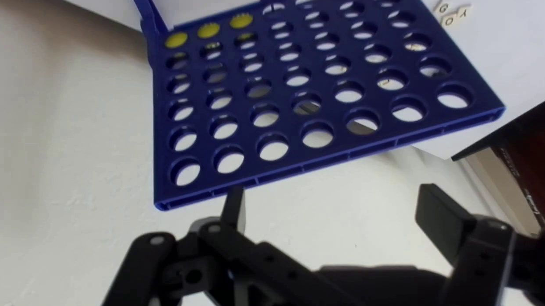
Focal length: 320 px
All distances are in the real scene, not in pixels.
> How much distance lies between point x=268, y=277 and point x=535, y=215, point to point? Answer in a sentence.
That's roughly 1.533 metres.
> Work out how much farther point x=535, y=215 lies from the camera than point x=473, y=47 does. Answer in a sentence.
It's 0.715 metres farther away.
> Which one is more distant from the lens: point x=281, y=195 or point x=520, y=162? Answer in a sentence.
Point x=520, y=162 is the farther one.
> Is it point x=74, y=249 or point x=268, y=277 that's farther from the camera? Answer in a sentence.
It would be point x=74, y=249.
> depth of point x=128, y=55
Tell me briefly.
Somewhere near 0.410 metres.
> Estimate the true distance between point x=520, y=162 and point x=281, y=195. Tell me briefly.
Estimated: 1.305 metres.
